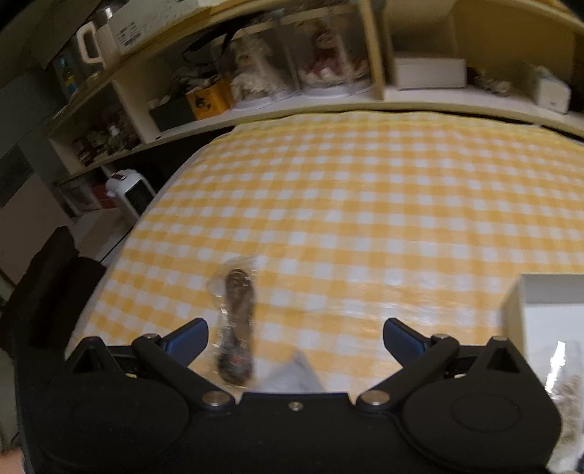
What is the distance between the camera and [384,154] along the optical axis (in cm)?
39.3

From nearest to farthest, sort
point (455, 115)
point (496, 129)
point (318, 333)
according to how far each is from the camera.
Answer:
point (318, 333) → point (496, 129) → point (455, 115)

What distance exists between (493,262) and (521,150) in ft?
0.871

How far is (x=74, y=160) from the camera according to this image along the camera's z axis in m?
0.949

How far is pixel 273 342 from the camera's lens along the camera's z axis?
0.264m

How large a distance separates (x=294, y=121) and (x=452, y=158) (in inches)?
12.79

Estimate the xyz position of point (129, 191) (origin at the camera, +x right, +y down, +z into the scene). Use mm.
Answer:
(-475, -173, 644)

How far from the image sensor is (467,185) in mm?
319

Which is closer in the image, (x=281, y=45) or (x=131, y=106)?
(x=281, y=45)

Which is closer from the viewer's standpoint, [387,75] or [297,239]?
[297,239]

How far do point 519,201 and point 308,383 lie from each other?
362 millimetres

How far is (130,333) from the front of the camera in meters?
0.296

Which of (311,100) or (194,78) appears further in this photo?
(194,78)

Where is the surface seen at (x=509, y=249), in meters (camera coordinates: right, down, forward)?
(0.252, -0.003, 0.251)

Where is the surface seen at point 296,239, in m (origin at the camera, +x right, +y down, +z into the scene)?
(-0.002, -0.016, 0.333)

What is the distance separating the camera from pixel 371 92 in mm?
500

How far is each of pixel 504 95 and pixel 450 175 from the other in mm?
365

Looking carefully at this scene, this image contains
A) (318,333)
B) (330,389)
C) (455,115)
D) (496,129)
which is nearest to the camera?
(330,389)

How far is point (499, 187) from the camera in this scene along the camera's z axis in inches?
11.91

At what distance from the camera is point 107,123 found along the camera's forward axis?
92.8 cm

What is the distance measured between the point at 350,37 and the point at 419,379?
0.621 meters

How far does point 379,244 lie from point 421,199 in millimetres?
94

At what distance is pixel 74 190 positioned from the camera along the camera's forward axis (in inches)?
42.90
